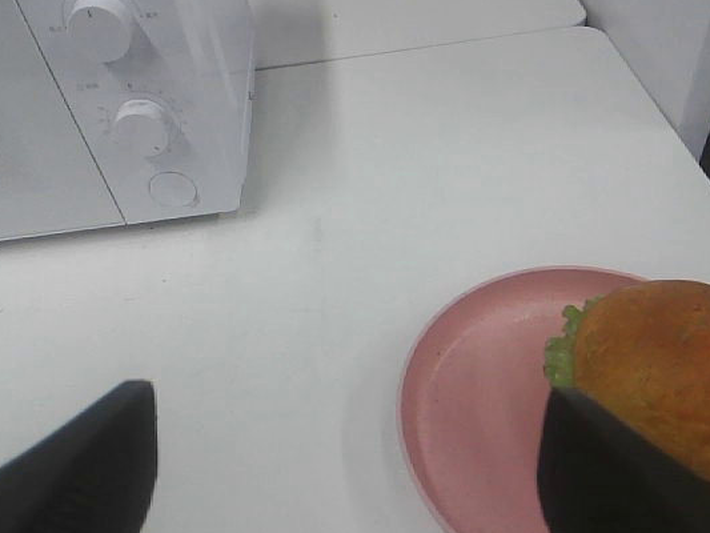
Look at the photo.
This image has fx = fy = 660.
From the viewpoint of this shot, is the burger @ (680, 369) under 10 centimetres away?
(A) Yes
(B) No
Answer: B
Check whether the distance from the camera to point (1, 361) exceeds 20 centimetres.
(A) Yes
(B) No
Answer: A
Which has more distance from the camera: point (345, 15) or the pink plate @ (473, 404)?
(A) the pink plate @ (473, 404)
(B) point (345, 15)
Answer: B
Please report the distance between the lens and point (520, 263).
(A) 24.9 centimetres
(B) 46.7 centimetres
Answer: B
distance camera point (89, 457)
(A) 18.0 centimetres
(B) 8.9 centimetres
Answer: B
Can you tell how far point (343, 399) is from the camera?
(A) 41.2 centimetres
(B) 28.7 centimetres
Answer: A
